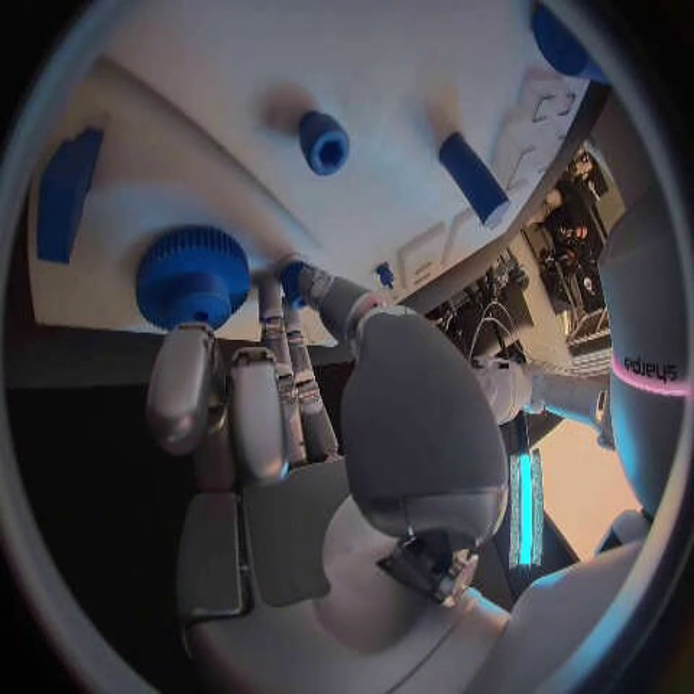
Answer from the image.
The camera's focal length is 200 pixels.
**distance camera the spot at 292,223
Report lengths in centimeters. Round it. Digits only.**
10

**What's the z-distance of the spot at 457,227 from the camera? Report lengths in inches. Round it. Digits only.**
7

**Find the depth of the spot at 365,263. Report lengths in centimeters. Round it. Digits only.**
18

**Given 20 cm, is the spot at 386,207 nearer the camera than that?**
Yep.

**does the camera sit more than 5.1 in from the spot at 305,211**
Nope.

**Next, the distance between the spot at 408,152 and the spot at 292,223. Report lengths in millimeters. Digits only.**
69

